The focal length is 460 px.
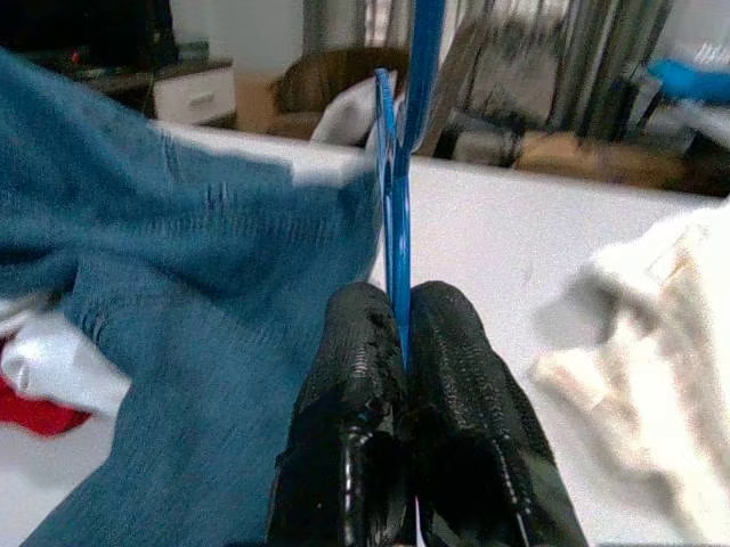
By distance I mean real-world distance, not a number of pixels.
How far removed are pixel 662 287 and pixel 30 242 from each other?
350 millimetres

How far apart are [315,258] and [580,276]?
214mm

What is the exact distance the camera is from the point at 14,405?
0.715 feet

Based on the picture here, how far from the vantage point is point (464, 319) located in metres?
0.077

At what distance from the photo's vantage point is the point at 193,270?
0.811 ft

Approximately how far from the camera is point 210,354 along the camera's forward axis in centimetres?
21.6

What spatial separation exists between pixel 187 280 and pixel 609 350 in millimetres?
237

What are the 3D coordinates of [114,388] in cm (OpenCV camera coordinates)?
(-11.6, 5.5, 21.3)

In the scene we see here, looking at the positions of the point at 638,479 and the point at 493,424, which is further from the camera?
the point at 638,479

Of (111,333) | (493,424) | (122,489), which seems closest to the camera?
(493,424)

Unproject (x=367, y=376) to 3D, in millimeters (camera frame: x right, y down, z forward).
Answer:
(0, 15, 63)

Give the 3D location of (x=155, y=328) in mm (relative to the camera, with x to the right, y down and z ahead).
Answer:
(-97, 28, 213)

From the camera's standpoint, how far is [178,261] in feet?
0.802

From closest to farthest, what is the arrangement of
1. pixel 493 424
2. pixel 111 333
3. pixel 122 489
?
pixel 493 424
pixel 122 489
pixel 111 333

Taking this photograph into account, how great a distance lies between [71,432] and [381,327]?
0.657 feet

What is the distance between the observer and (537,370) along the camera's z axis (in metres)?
0.259

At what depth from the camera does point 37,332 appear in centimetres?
21.5

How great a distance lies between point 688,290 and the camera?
0.849 feet

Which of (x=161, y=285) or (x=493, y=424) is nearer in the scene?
(x=493, y=424)

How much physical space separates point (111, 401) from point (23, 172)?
0.137m

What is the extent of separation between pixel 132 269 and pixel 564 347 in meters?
0.246

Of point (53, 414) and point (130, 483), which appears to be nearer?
point (130, 483)

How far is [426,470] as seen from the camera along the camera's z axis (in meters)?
0.063
